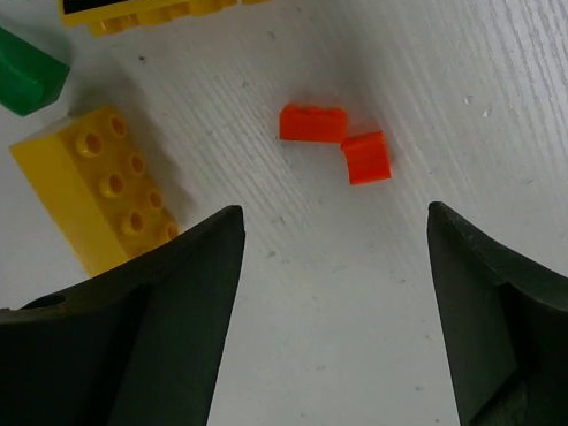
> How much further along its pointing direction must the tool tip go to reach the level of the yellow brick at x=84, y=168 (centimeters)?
1.2
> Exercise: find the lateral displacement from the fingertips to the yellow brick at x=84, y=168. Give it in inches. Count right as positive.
-3.3
